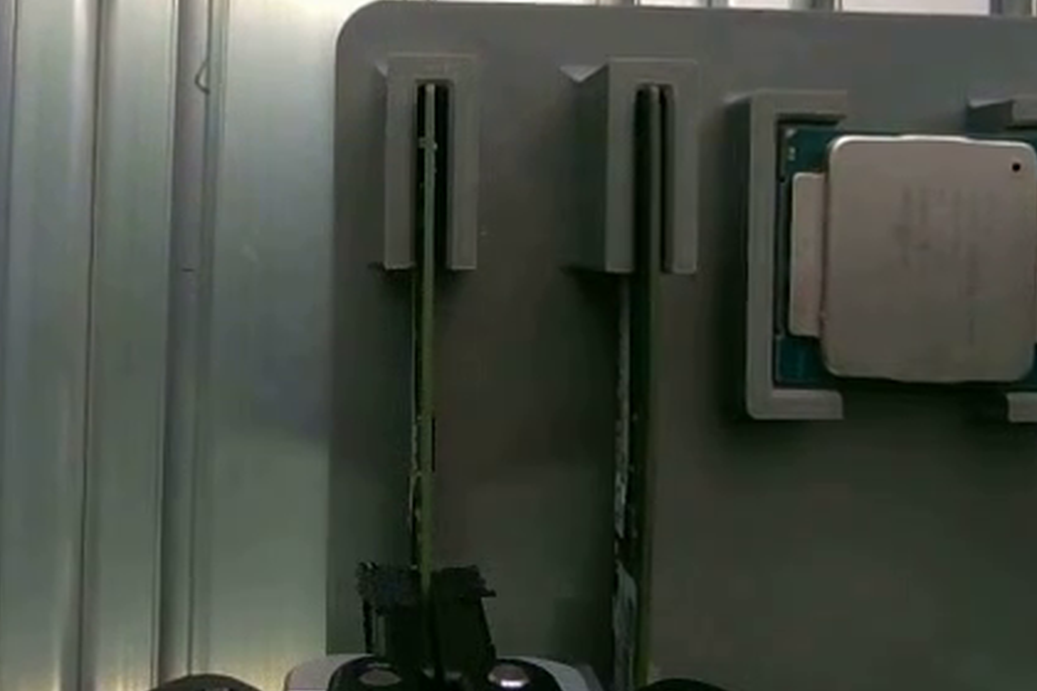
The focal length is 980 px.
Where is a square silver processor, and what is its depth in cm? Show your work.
Position in the image: (929, 240)
Edges: (930, 136), (930, 381)
Size in pixels = 381 − 136 = 245 px
True size ≈ 4.3 cm
Distance = focal length × true size / size in pixels = 980 × 4.3 / 245 = 17.2 cm
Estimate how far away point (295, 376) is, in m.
0.184
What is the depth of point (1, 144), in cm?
18.8
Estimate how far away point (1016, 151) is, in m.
0.169
